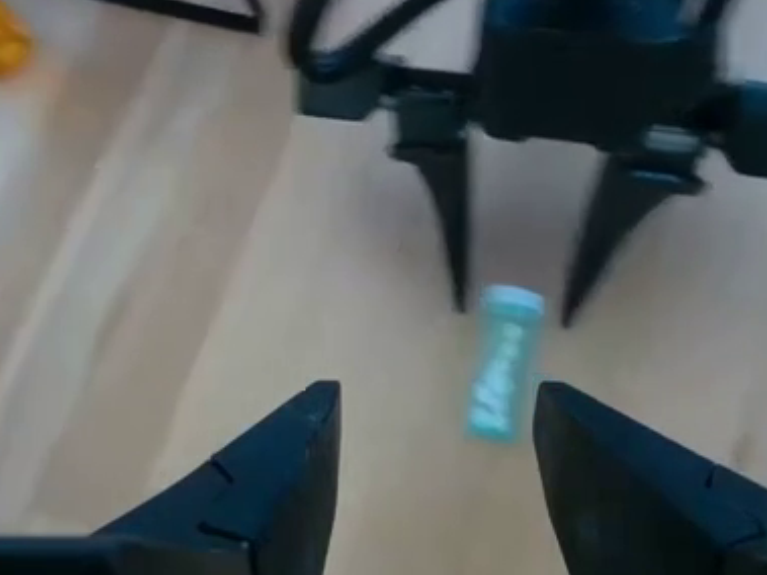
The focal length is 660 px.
Query: What's the minimum gripper opening that fits around the pale blue-green bottle? No need to be exact. Tell me briefly.
Result: The width across the pale blue-green bottle works out to 2 cm.
Query: length the pale blue-green bottle please
No need to be exact. Tell me briefly.
Result: The span of the pale blue-green bottle along its longest direction is 7 cm.
